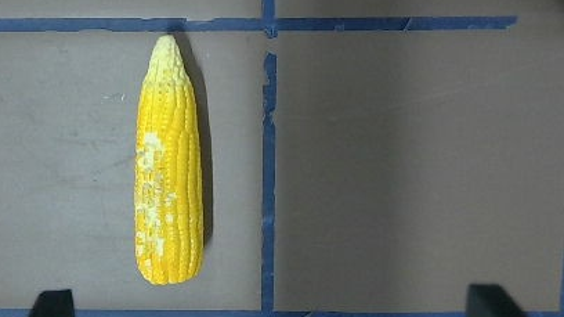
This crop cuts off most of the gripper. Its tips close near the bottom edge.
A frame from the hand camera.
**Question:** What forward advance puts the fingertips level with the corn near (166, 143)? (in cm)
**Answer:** Approx. 29.4 cm

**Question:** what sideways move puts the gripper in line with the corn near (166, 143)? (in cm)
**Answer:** 4.9 cm left

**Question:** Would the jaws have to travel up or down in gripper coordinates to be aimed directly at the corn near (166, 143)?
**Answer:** Down

